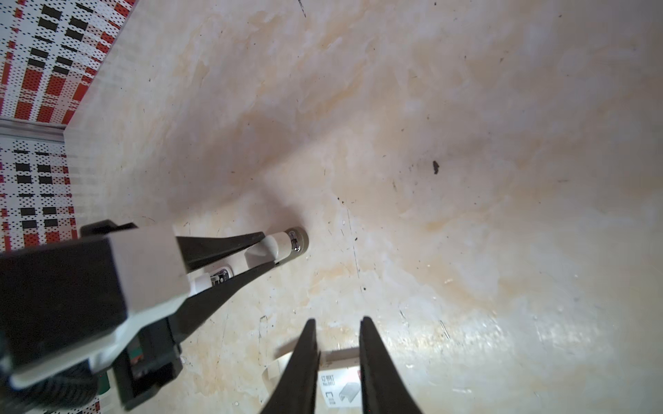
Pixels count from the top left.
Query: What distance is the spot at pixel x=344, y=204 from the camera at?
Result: 20.8 centimeters
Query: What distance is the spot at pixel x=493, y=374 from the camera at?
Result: 15.6 centimeters
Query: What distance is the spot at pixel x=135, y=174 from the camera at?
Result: 41.2 centimeters
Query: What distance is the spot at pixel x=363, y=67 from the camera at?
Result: 19.5 centimeters
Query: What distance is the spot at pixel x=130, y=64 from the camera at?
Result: 41.2 centimeters
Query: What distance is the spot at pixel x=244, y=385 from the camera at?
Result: 28.3 centimeters
